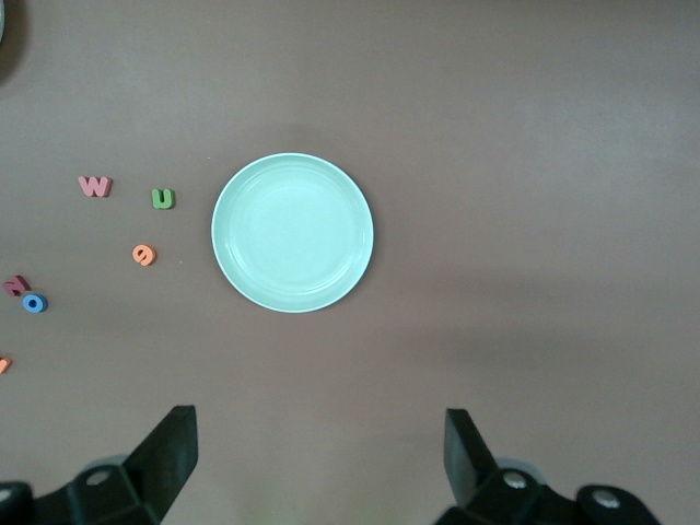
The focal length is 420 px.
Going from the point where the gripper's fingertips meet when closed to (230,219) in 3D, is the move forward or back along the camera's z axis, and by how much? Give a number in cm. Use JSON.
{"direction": "forward", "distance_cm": 36.5}

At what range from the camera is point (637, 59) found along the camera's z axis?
508mm

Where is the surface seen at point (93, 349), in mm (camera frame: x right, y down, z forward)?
(-357, 117, 577)

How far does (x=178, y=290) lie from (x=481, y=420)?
46.0 centimetres

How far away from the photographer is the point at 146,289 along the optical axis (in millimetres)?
560

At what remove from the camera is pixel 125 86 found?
0.51 m

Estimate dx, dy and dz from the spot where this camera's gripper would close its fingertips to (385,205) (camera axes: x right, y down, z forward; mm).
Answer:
(53, -135, 377)

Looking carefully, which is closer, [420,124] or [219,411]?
[420,124]

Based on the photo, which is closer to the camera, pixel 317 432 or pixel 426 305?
pixel 426 305

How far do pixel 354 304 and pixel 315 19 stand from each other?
0.35 meters

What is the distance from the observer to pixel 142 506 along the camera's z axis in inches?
3.77

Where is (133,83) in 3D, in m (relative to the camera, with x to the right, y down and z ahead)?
(-0.263, -0.218, 0.505)

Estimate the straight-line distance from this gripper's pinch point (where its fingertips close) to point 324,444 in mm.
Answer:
492

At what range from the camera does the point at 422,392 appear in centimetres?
59.5

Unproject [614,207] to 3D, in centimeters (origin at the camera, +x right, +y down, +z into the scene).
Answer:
(33.9, -7.4, 54.5)

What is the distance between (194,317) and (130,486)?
1.596ft

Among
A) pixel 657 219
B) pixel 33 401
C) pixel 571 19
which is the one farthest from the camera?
pixel 33 401

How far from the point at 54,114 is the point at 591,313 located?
28.99 inches

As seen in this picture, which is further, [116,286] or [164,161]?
[116,286]

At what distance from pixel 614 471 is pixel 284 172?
0.64 m

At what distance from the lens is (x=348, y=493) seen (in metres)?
0.63

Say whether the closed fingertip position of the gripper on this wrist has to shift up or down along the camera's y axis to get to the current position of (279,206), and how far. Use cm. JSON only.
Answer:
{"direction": "up", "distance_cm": 13.3}

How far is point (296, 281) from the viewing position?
0.55 m

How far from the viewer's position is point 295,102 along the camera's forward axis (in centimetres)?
51.3

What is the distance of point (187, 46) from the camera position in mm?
497

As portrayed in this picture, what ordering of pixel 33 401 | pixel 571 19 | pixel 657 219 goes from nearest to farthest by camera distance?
pixel 571 19 → pixel 657 219 → pixel 33 401

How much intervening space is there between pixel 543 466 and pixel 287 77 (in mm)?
648
